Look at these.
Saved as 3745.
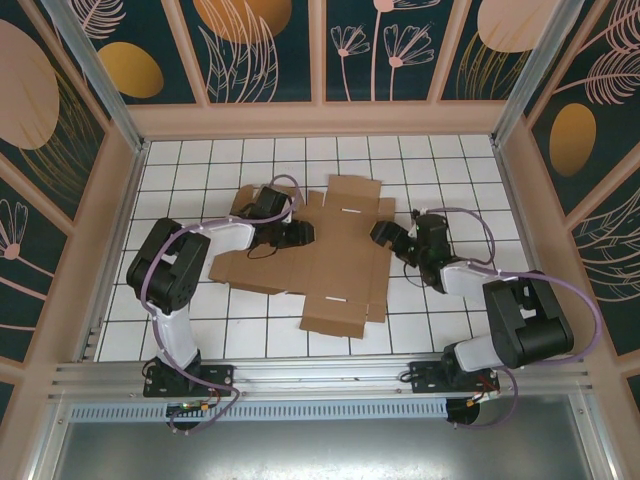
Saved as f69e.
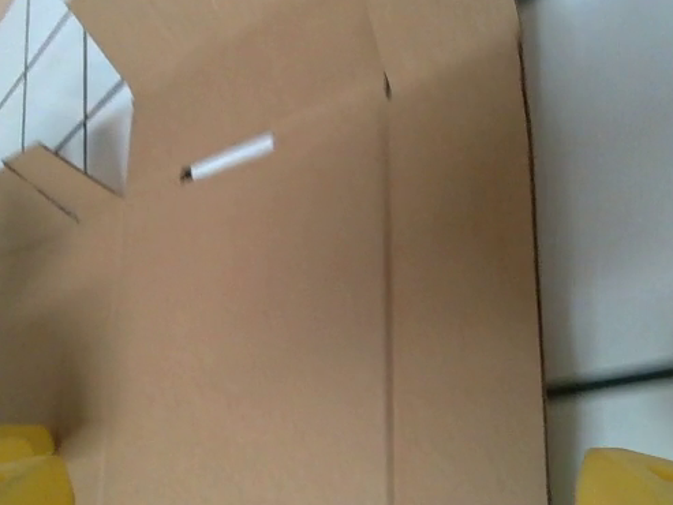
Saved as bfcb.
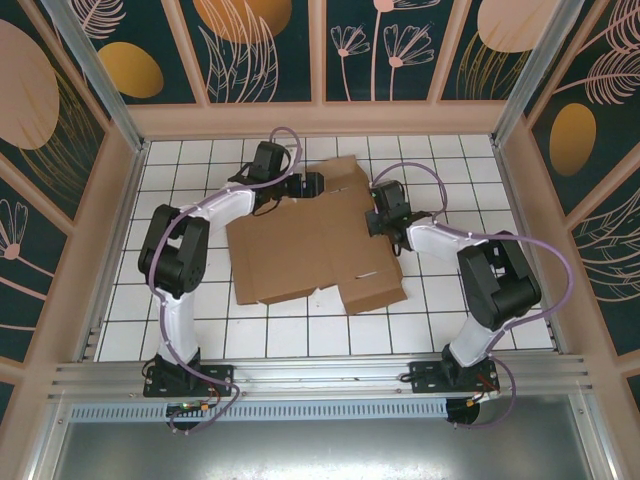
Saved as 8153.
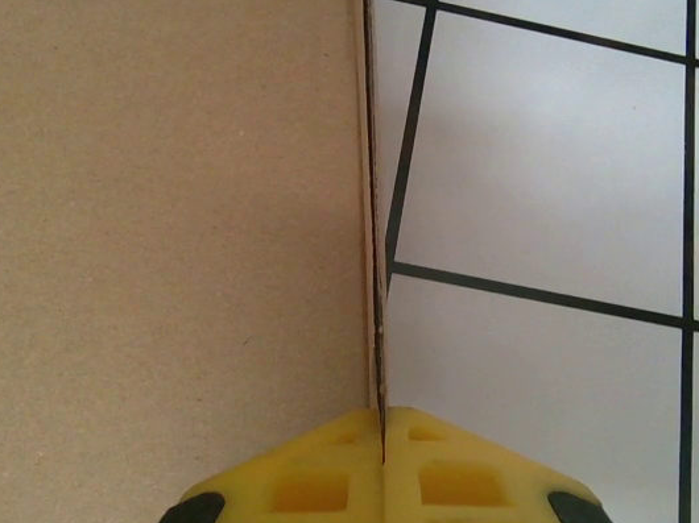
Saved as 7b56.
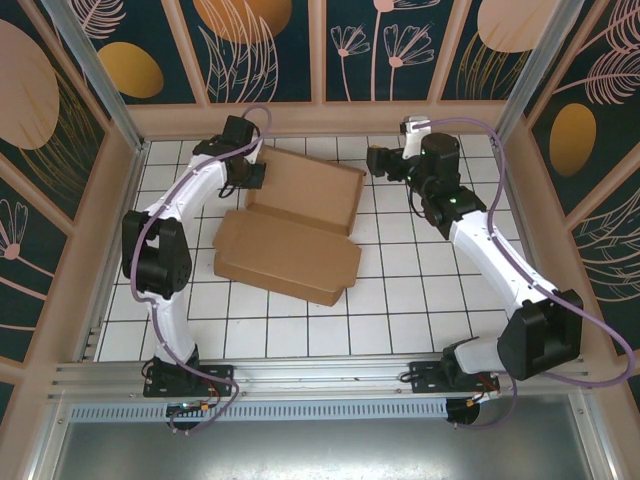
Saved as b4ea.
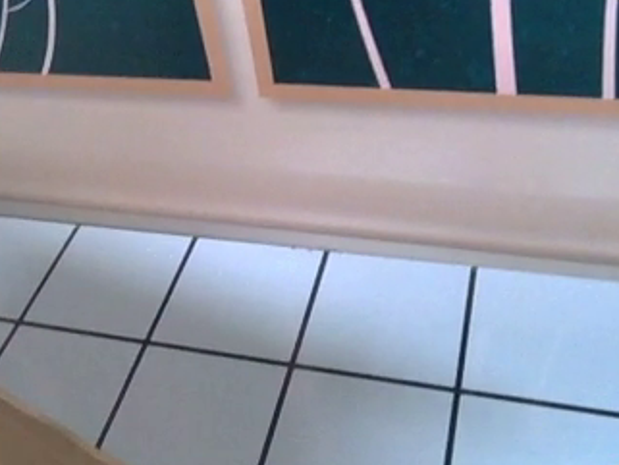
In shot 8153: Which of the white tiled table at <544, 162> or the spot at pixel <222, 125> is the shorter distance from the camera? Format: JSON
{"value": "spot at pixel <222, 125>"}

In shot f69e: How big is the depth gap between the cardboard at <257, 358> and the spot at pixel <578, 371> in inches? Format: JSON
{"value_in": 2.7}

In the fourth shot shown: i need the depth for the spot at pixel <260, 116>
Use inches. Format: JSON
{"value_in": 6.0}

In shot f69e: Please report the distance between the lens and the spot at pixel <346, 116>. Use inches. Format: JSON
{"value_in": 7.2}

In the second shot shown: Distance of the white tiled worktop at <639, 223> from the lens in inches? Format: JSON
{"value_in": 4.7}

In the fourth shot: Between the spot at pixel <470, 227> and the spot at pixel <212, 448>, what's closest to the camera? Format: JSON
{"value": "spot at pixel <212, 448>"}

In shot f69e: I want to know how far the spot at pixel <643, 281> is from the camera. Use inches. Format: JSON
{"value_in": 4.6}

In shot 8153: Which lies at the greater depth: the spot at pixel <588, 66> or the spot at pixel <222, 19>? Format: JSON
{"value": "spot at pixel <588, 66>"}

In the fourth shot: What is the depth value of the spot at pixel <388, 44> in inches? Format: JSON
{"value_in": 7.2}

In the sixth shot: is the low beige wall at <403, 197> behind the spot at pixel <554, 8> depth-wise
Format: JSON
{"value": true}

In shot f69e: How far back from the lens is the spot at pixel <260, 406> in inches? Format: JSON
{"value_in": 7.2}

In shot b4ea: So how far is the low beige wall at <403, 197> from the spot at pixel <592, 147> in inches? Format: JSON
{"value_in": 4.9}

